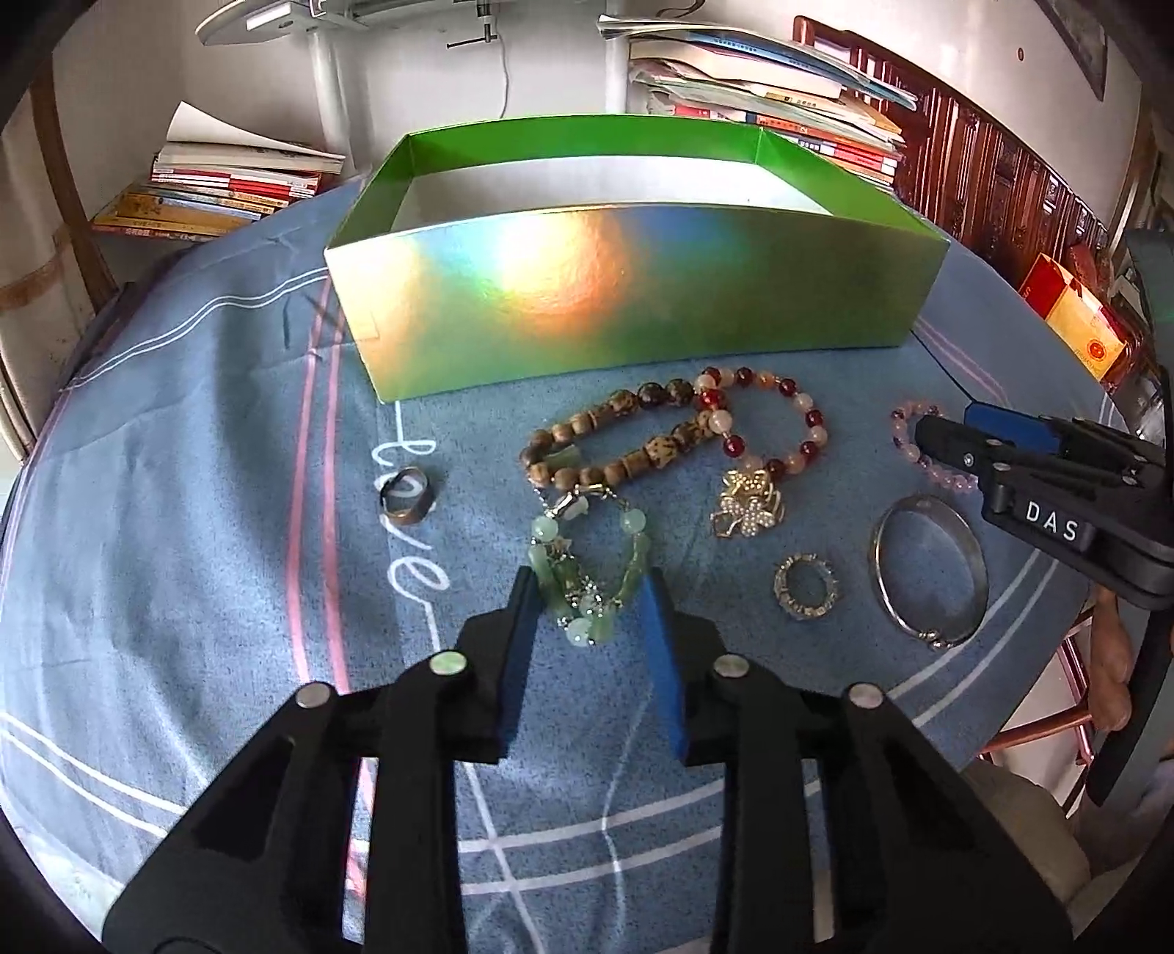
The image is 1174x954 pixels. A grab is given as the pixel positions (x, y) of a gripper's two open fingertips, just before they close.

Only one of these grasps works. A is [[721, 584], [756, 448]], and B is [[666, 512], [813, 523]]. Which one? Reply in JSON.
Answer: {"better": "B", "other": "blocked"}

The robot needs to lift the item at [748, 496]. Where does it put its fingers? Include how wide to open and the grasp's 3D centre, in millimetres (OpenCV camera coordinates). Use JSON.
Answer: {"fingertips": [[739, 559], [751, 465]], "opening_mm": 37, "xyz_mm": [52, 14, 141]}

